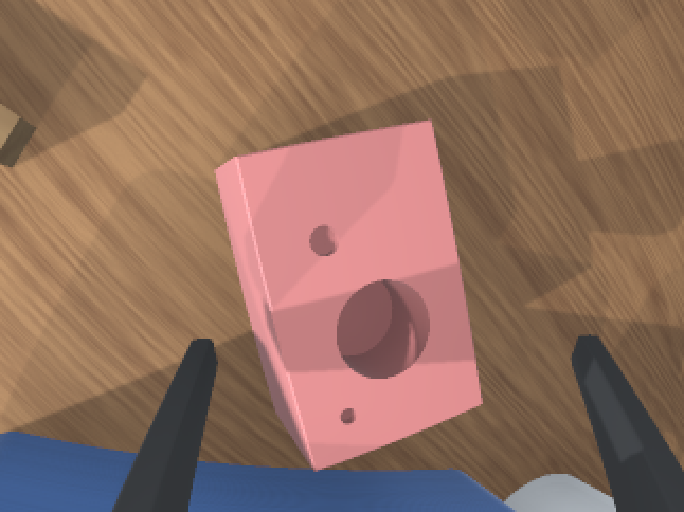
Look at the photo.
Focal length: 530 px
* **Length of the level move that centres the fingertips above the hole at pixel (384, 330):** 0.4 cm
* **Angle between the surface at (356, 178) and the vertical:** 90°
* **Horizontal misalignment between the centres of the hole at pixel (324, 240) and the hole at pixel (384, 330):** 2.9 cm
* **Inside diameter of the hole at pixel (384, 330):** 2.7 cm
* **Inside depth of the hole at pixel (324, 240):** 0.3 cm
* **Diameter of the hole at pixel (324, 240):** 0.8 cm
